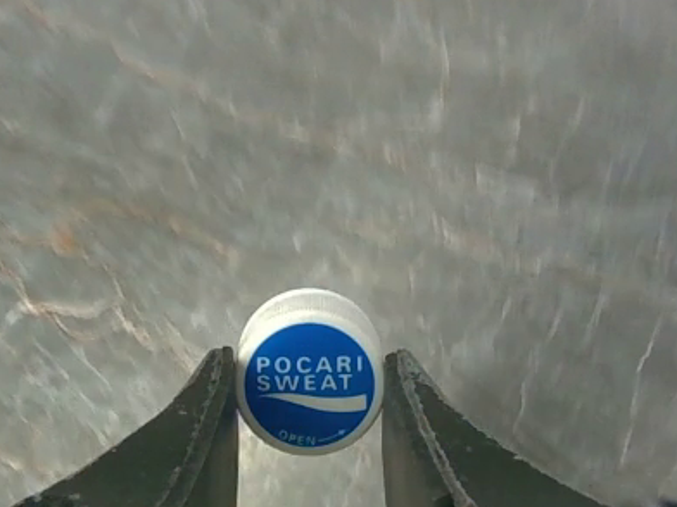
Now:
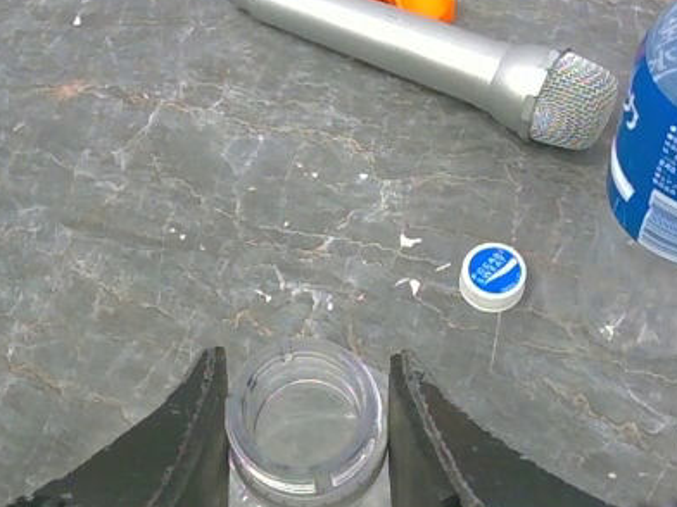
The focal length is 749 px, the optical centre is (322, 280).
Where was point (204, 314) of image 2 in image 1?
out of view
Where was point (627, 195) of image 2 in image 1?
out of view
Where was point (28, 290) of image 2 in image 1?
out of view
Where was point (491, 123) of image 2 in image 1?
out of view
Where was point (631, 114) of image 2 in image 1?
out of view
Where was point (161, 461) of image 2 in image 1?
on the gripper
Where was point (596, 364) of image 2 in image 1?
out of view
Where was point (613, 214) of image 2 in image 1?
out of view
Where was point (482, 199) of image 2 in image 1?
out of view
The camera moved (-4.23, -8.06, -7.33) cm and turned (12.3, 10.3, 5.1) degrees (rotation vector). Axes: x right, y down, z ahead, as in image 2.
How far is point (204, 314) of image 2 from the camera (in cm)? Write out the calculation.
Same point in image 1: out of view, so can't triangulate
Depth ≈ 37.1 cm
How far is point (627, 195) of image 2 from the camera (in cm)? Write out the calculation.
Same point in image 1: out of view, so can't triangulate
Depth ≈ 24.4 cm
